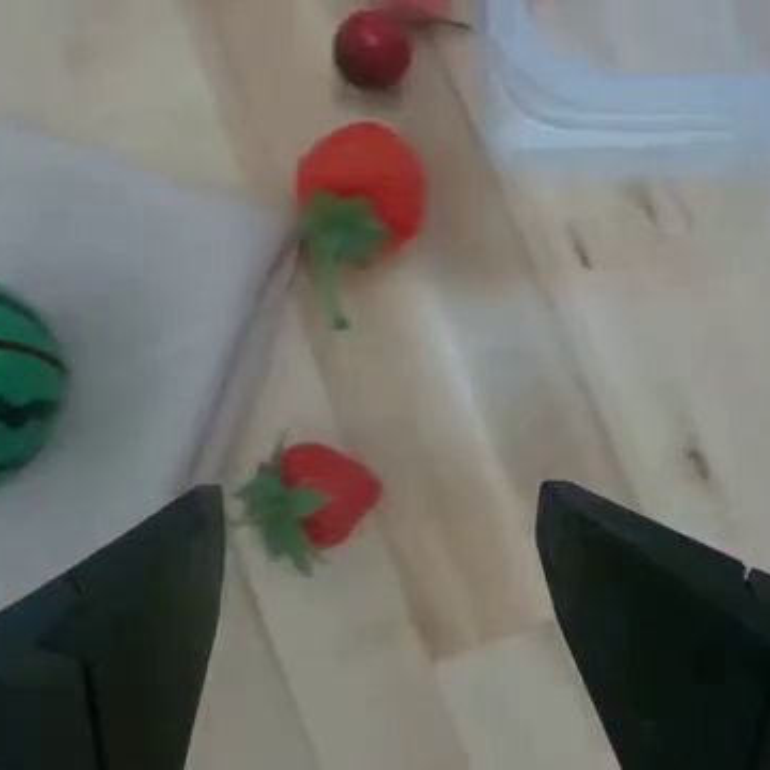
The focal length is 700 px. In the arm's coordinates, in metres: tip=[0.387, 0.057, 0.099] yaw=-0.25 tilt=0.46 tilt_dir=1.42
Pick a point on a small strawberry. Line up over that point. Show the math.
Small strawberry: pixel (311, 497)
Where the gripper would land: (367, 482)
Error right in the picture ≈ -0.016 m
Error up in the picture ≈ -0.004 m
Picture right, in the arm's axes = (cos(yaw), sin(yaw)) = (cos(-0.25), sin(-0.25)) = (0.969, -0.247)
Picture up, in the arm's axes = (-sin(yaw), cos(yaw)) = (0.247, 0.969)
Move = error right · picture right + error up · picture up = -0.016 · (0.969, -0.247) + (-0.004) · (0.247, 0.969) = (-0.016, 0.000) m
Goal = tip + move = (0.387, 0.057) + (-0.016, 0.000) = (0.371, 0.057) m
Distance to move = √((-0.016)² + 0.000²) = 0.016 m
Already lined up (within 0.02 m)? 0.016 < 0.02, so yes
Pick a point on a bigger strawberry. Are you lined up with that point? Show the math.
Bigger strawberry: pixel (358, 189)
Where the gripper would land: (367, 482)
Error right in the picture ≈ -0.003 m
Error up in the picture ≈ 0.084 m
Picture right, in the arm's axes = (cos(yaw), sin(yaw)) = (cos(-0.25), sin(-0.25)) = (0.969, -0.247)
Picture up, in the arm's axes = (-sin(yaw), cos(yaw)) = (0.247, 0.969)
Move = error right · picture right + error up · picture up = -0.003 · (0.969, -0.247) + 0.084 · (0.247, 0.969) = (0.018, 0.082) m
Goal = tip + move = (0.387, 0.057) + (0.018, 0.082) = (0.405, 0.139) m
Distance to move = √(0.018² + 0.082²) = 0.084 m
Lined up (within 0.02 m)? 0.084 ≥ 0.02, so no
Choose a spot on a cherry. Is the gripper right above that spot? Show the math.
Cherry: pixel (373, 50)
Where the gripper would land: (367, 482)
Error right in the picture ≈ 0.002 m
Error up in the picture ≈ 0.135 m
Picture right, in the arm's axes = (cos(yaw), sin(yaw)) = (cos(-0.25), sin(-0.25)) = (0.969, -0.247)
Picture up, in the arm's axes = (-sin(yaw), cos(yaw)) = (0.247, 0.969)
Move = error right · picture right + error up · picture up = 0.002 · (0.969, -0.247) + 0.135 · (0.247, 0.969) = (0.035, 0.130) m
Goal = tip + move = (0.387, 0.057) + (0.035, 0.130) = (0.422, 0.187) m
Distance to move = √(0.035² + 0.130²) = 0.135 m
Lined up (within 0.02 m)? 0.135 ≥ 0.02, so no
